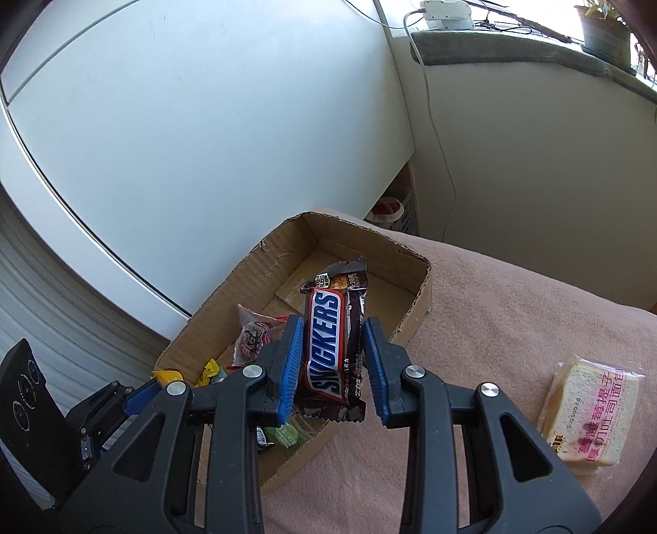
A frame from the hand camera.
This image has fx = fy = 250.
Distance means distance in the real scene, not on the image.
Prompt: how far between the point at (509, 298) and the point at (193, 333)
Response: 322 mm

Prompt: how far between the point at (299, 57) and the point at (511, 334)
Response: 422 mm

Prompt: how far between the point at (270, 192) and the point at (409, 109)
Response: 426 mm

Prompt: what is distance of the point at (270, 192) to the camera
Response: 328 mm

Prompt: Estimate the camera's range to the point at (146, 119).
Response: 174 mm

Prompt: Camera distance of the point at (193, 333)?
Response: 236 mm

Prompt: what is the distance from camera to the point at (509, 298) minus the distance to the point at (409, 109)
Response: -319 mm

